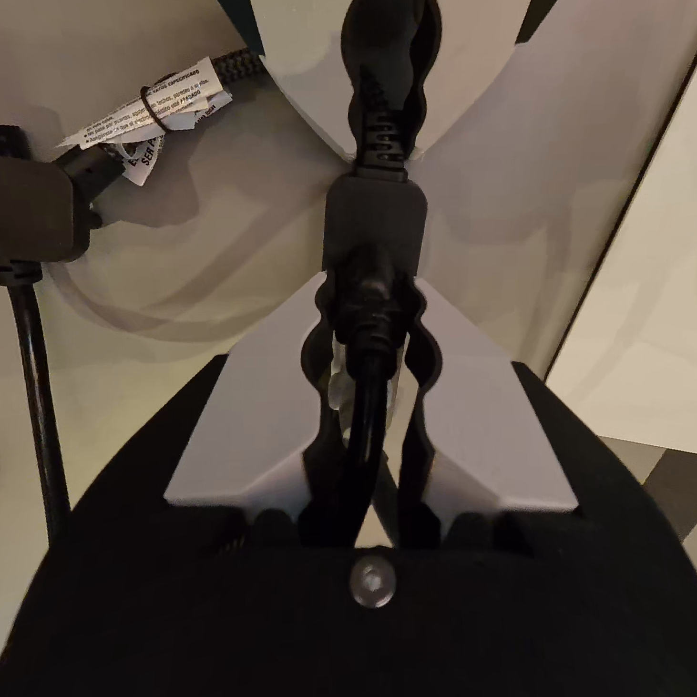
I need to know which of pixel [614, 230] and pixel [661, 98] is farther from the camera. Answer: Pixel [614, 230].
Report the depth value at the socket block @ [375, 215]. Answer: Around 13.9 centimetres.
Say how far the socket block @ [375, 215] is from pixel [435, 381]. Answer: Around 7.8 centimetres.
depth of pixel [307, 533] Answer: Around 8.5 centimetres.
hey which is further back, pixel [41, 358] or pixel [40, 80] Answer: Pixel [41, 358].
